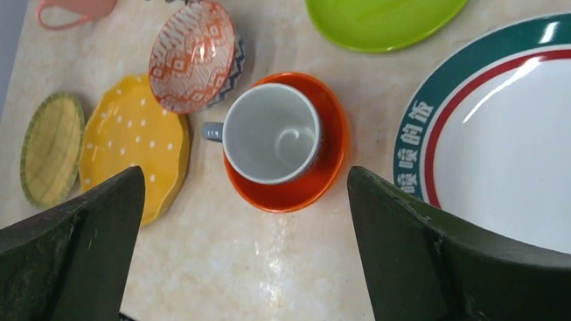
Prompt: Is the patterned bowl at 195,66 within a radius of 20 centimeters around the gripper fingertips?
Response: No.

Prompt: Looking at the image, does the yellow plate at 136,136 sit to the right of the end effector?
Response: No.

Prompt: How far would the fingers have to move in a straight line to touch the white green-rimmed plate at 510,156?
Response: 20.2 centimeters.

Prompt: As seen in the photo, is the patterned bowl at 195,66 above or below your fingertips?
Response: Above.

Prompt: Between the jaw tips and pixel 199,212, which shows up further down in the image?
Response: Pixel 199,212.

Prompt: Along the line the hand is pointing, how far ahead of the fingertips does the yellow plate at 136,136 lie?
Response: 21.2 centimeters.

